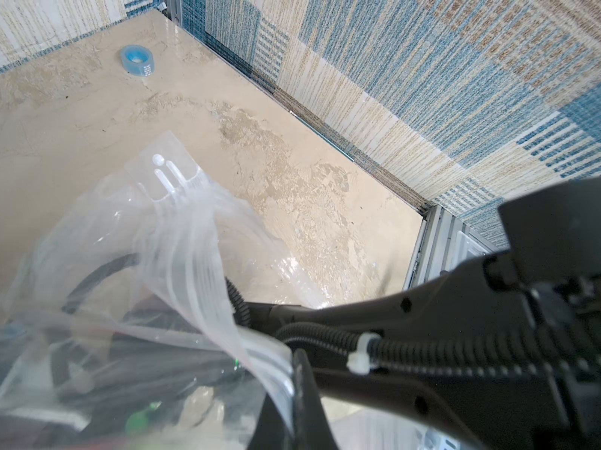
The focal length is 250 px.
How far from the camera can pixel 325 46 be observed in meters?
0.458

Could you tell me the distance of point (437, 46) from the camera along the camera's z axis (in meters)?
0.375

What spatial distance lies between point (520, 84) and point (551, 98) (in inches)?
1.69

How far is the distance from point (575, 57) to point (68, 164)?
67.7cm

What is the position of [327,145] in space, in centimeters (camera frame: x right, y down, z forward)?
(5.6, -15.7, 52.8)

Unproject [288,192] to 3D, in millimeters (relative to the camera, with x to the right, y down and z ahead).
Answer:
(-23, -55, 452)

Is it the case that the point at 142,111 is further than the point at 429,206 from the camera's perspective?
No

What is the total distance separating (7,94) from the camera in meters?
0.349

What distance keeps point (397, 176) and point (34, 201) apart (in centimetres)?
62.4

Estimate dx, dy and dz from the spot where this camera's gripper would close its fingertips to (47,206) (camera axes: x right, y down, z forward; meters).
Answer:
(-0.329, -0.071, 0.222)

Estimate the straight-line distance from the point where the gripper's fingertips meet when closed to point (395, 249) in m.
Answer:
0.432

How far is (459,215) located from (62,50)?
0.812 meters

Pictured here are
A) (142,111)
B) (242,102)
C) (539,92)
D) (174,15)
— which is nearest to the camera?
(539,92)

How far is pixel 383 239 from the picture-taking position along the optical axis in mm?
487

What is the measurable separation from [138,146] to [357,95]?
0.399m

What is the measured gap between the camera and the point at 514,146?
41.6cm

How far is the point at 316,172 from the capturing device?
1.611 ft

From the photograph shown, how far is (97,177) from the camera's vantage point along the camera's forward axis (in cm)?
35.3

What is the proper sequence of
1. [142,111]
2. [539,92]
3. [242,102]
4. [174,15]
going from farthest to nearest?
[174,15], [242,102], [142,111], [539,92]

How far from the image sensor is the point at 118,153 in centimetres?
37.5

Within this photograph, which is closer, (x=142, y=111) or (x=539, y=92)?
(x=539, y=92)

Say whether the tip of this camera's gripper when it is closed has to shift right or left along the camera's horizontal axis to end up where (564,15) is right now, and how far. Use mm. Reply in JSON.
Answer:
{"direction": "right", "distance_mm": 309}

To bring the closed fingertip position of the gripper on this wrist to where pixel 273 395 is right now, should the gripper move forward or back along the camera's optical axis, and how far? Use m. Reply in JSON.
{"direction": "back", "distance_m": 0.024}

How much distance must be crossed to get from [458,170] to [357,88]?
9.67 inches

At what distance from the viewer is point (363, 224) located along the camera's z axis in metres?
0.483

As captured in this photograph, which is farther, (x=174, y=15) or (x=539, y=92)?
(x=174, y=15)

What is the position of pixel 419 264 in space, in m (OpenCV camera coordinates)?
(0.229, 0.071, 0.498)
